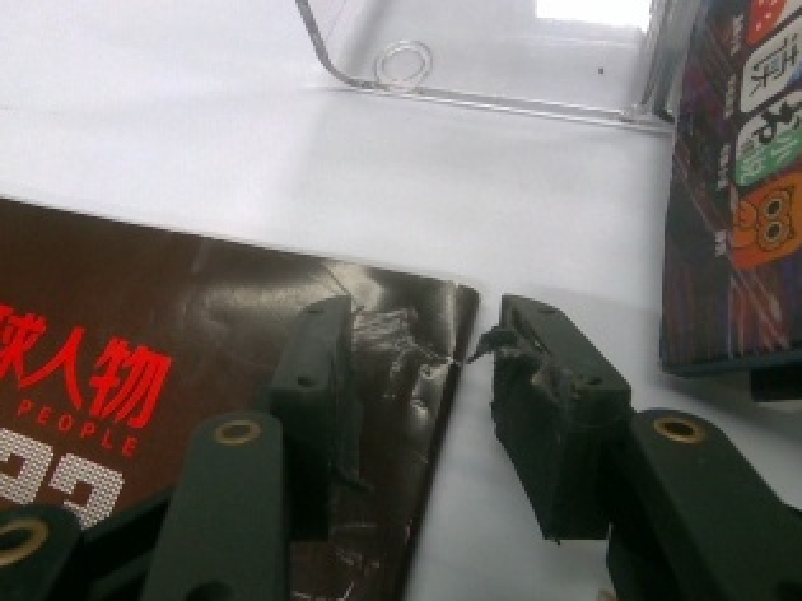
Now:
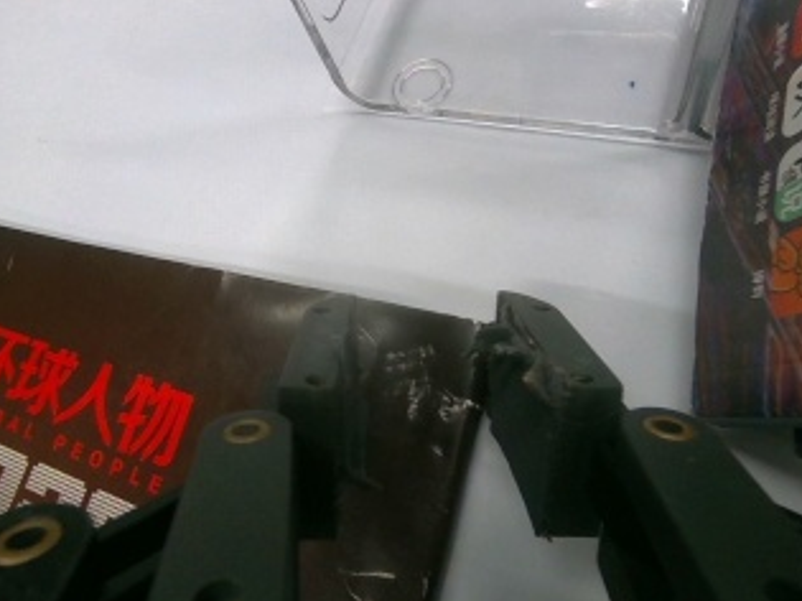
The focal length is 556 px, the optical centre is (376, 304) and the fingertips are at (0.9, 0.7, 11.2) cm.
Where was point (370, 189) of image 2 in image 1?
[352, 162]
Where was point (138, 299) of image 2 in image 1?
[111, 264]
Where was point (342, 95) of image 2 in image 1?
[325, 71]
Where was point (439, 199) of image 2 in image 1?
[420, 172]
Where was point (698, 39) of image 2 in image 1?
[662, 32]
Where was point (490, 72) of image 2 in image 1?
[468, 55]
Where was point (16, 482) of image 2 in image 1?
out of view
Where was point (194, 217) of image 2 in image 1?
[170, 185]
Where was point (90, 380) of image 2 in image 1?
[59, 344]
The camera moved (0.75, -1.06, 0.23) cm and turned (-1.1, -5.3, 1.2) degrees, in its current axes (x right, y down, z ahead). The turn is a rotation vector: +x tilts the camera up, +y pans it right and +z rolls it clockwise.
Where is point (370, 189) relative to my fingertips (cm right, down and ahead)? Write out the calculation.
Same point in image 1: (352, 162)
Lens distortion: small
Corrected for the turn = (352, 162) rotated by (1.1, 5.3, -1.2) degrees = (400, 151)
Parallax in y = 151 - 189 = -38 px
Pixels from centre = 151 - 304 = -153 px
Depth = (focal length × move down - pixels from centre × move ahead) / parallax = (556 × (-1.06) - (-153) × 0.23) / (-38) = (-589.36 - (-35.19)) / (-38) = -554.17 / (-38) = 14.6 cm
Right of the camera = (x - centre x) × depth / focal length = (370 - 376) × 14.6 / 556 = -0.2 cm
Down from the camera = (y - centre y) × depth / focal length = (189 - 304) × 14.6 / 556 = -3.0 cm
From the fingertips = (right, down, depth) - fingertips = (-0.2, -3.0, 14.6) - (0.9, 0.7, 11.2) = (-1.1, -3.7, 3.4) cm
Between the fingers? no
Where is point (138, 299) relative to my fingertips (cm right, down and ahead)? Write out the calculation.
Same point in image 1: (111, 264)
Lens distortion: small
Corrected for the turn = (111, 264) rotated by (1.1, 5.3, -1.2) degrees = (170, 260)
Parallax in y = 260 - 299 = -39 px
Pixels from centre = 260 - 304 = -44 px
Depth = (focal length × move down - pixels from centre × move ahead) / parallax = (556 × (-1.06) - (-44) × 0.23) / (-39) = (-589.36 - (-10.12)) / (-39) = -579.24 / (-39) = 14.9 cm
Right of the camera = (x - centre x) × depth / focal length = (138 - 376) × 14.9 / 556 = -6.4 cm
Down from the camera = (y - centre y) × depth / focal length = (299 - 304) × 14.9 / 556 = -0.1 cm
From the fingertips = (right, down, depth) - fingertips = (-6.4, -0.1, 14.9) - (0.9, 0.7, 11.2) = (-7.3, -0.8, 3.7) cm
Between the fingers? no
